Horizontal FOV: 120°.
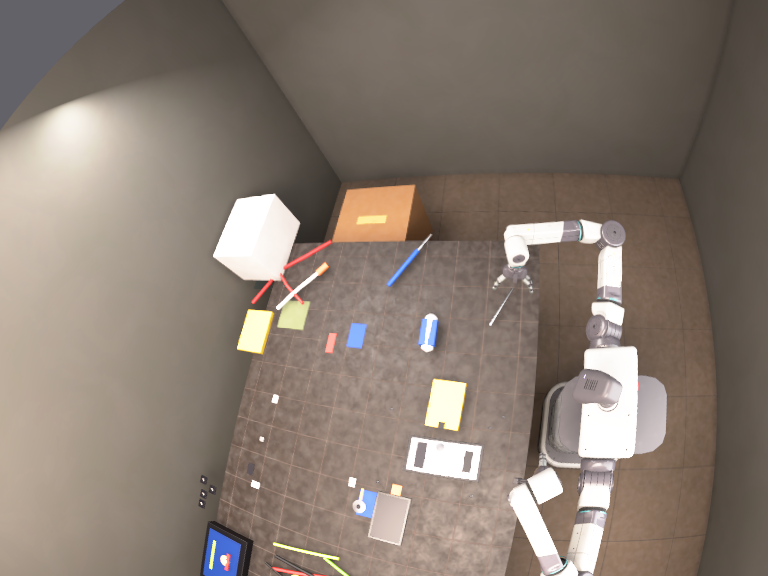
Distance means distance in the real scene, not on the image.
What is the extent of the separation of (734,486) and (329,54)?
142.09 inches

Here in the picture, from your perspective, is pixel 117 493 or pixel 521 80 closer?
pixel 117 493

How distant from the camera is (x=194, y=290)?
6.015 feet

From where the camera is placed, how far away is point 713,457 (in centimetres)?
144.4

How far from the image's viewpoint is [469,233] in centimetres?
269.0

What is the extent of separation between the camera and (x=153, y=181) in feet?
4.995

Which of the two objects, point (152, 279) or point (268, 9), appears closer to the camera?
point (152, 279)

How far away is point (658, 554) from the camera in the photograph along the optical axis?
1.330 m

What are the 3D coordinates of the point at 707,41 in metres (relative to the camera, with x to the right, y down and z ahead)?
(1.905, -1.452, 1.199)

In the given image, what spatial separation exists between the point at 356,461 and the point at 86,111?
1.973m

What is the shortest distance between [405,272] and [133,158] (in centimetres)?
147.0

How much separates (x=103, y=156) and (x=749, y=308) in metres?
3.363

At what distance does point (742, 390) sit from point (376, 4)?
304.3 cm

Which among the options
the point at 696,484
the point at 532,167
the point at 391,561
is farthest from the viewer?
the point at 532,167

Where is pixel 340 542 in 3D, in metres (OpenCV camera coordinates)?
(-0.191, 1.117, 1.339)

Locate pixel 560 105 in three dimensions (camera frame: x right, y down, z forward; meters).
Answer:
(1.189, -1.229, 2.068)

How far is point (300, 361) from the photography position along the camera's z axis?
5.892 ft

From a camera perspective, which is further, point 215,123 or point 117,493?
point 215,123

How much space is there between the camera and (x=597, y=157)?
238.1 centimetres

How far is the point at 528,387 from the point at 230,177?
6.500 ft

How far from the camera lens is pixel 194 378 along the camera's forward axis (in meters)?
1.825

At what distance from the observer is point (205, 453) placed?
1.858m

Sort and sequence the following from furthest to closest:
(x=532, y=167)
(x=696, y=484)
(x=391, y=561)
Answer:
(x=532, y=167), (x=696, y=484), (x=391, y=561)
